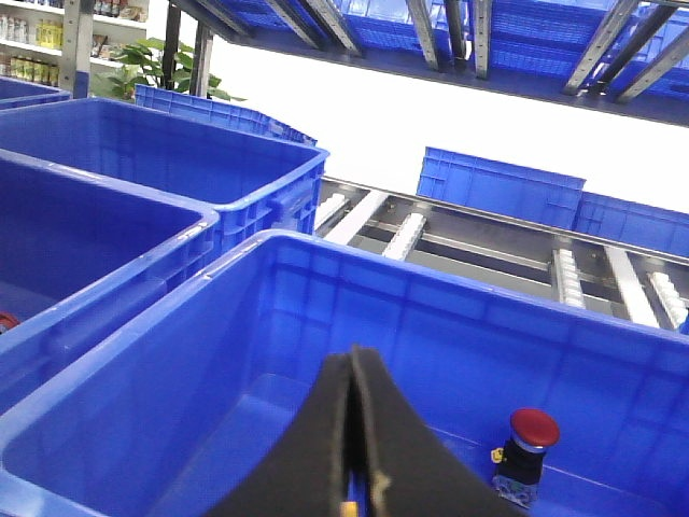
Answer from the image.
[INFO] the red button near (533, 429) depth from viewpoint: 15.9 inches
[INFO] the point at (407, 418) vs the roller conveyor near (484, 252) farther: the roller conveyor near (484, 252)
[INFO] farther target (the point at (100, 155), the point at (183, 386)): the point at (100, 155)
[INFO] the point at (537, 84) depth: 49.2 inches
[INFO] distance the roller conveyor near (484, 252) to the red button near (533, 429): 22.6 inches
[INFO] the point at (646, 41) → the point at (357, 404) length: 41.7 inches
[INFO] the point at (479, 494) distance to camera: 2.6 inches
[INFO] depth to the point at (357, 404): 3.6 inches
